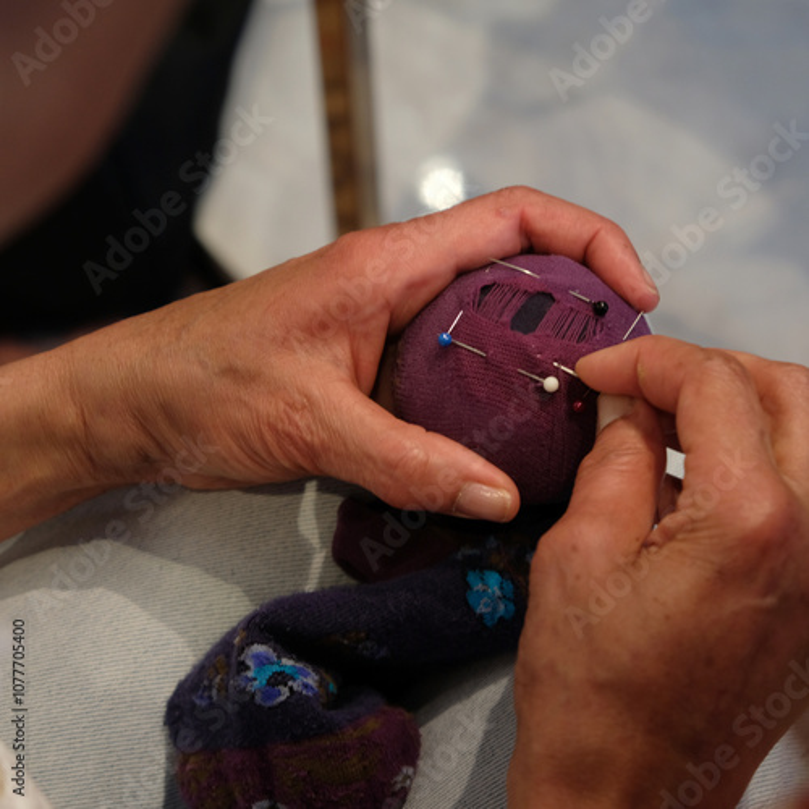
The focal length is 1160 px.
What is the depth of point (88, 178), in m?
0.492
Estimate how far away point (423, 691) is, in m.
0.367
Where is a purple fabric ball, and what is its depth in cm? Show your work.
Pixel: (515, 366)
Edges: (479, 453), (557, 256)
Size in pixels = √((557 − 479)² + (453 − 256)²) = 212 px
True size ≈ 6.3 cm
Distance from the camera = focal length × true size / size in pixels = 1160 × 6.3 / 212 = 34.5 cm
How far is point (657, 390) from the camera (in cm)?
30.7
